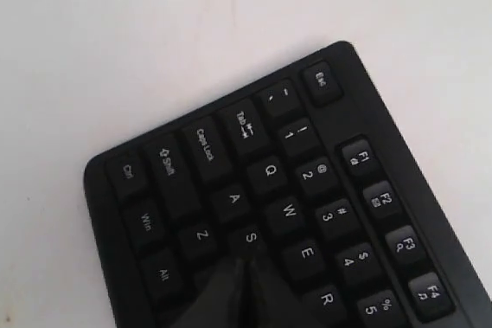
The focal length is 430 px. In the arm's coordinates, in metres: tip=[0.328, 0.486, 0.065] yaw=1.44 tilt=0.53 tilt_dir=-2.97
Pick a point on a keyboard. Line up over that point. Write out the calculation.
Keyboard: at (296, 168)
Spot straight below the gripper: (265, 289)
Error right in the picture ≈ 0.013 m
Error up in the picture ≈ 0.051 m
Picture right, in the arm's axes = (cos(yaw), sin(yaw)) = (cos(1.44), sin(1.44)) = (0.130, 0.991)
Picture up, in the arm's axes = (-sin(yaw), cos(yaw)) = (-0.991, 0.130)
Move = error right * picture right + error up * picture up = 0.013 * (0.130, 0.991) + 0.051 * (-0.991, 0.130) = (-0.049, 0.020) m
Target = tip + move = (0.328, 0.486) + (-0.049, 0.020) = (0.279, 0.506) m
Length of the move = sqrt((-0.049)^2 + 0.020^2) = 0.053 m
Lined up before the move (within 0.02 m)? 0.053 >= 0.02, so no
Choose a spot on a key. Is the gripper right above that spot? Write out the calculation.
Key: at (173, 177)
Spot straight below the gripper: (265, 289)
Error right in the picture ≈ -0.041 m
Error up in the picture ≈ 0.048 m
Picture right, in the arm's axes = (cos(yaw), sin(yaw)) = (cos(1.44), sin(1.44)) = (0.130, 0.991)
Picture up, in the arm's axes = (-sin(yaw), cos(yaw)) = (-0.991, 0.130)
Move = error right * picture right + error up * picture up = -0.041 * (0.130, 0.991) + 0.048 * (-0.991, 0.130) = (-0.053, -0.034) m
Target = tip + move = (0.328, 0.486) + (-0.053, -0.034) = (0.275, 0.452) m
Length of the move = sqrt((-0.053)^2 + (-0.034)^2) = 0.063 m
Lined up (within 0.02 m)? 0.063 >= 0.02, so no
